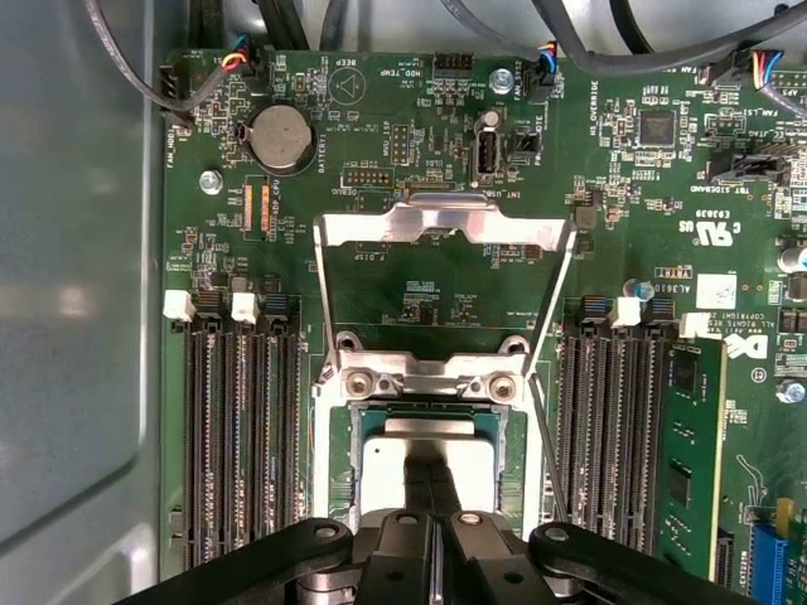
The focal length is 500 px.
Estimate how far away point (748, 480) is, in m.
0.17
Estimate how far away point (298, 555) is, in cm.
9.9
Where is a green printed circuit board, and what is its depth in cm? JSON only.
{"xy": [416, 126], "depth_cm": 16.7}
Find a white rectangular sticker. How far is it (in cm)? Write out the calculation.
Pixel: (718, 290)
Edges: (696, 291), (737, 291)
Apparent size = 737 - 696 = 41 px
Physical size ≈ 1.4 cm
Distance = focal length * physical size / apparent size = 500 * 1.4 / 41 = 17.1 cm
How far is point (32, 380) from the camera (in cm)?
11.5
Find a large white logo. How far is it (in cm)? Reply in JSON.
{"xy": [744, 344], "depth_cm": 16.9}
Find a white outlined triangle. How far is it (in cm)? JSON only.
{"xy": [349, 85], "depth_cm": 16.6}
